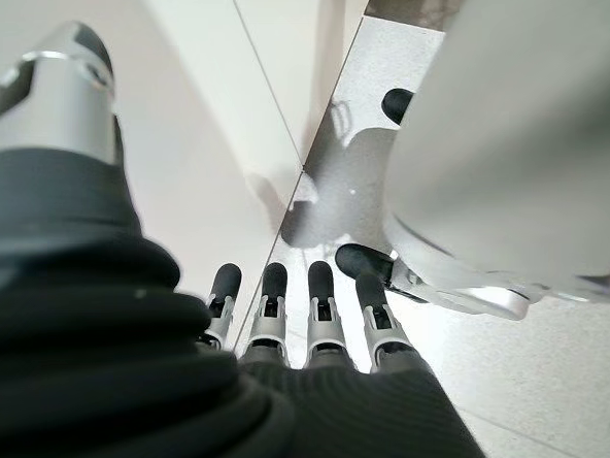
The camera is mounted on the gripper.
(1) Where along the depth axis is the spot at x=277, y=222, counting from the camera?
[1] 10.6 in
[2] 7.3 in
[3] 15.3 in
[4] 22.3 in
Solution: 4
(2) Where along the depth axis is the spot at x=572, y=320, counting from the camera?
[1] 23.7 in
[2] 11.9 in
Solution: 1
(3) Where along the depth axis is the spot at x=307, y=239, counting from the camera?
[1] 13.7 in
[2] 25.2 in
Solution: 2
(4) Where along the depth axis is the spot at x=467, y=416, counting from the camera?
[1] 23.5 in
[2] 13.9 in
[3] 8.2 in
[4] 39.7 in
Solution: 1
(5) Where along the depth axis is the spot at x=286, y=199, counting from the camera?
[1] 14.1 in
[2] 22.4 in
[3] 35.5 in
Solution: 2
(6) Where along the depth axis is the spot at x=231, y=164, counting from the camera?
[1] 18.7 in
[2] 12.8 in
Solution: 2
